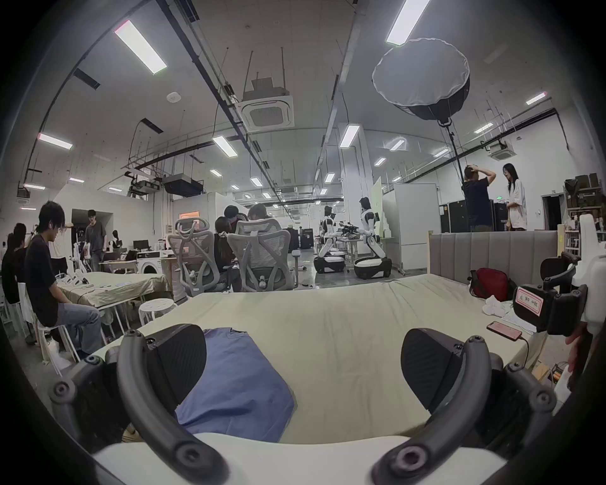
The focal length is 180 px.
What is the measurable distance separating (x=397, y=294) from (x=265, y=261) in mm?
1009

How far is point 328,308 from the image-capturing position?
0.932 metres

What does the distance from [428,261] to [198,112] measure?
6.651 m

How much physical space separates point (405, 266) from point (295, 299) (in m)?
2.860

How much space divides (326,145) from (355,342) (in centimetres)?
673.0

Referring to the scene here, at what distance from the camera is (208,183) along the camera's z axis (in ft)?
24.821

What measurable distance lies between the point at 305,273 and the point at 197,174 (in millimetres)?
6919

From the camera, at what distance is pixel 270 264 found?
1445 millimetres

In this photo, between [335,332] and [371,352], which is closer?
[371,352]

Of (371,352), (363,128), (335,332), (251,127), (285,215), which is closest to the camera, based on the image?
(371,352)

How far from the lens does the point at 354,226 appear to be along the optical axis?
10.125 ft

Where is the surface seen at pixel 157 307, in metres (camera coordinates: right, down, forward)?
(-1.102, 0.490, 1.010)

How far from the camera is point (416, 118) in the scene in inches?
187.43

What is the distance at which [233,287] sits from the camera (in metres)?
1.888

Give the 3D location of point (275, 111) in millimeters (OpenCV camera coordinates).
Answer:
(-525, -2450, 2754)

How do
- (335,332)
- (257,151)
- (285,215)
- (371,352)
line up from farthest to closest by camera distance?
(285,215)
(257,151)
(335,332)
(371,352)

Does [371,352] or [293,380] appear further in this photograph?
[371,352]

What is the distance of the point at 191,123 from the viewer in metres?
4.404

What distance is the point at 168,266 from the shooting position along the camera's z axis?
82.19 inches

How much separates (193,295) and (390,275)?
3177 millimetres

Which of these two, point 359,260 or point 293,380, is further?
point 359,260

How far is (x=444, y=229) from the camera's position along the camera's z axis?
155.33 inches

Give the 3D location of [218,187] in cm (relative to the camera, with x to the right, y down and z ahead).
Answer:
(-410.1, -270.1, 783.6)
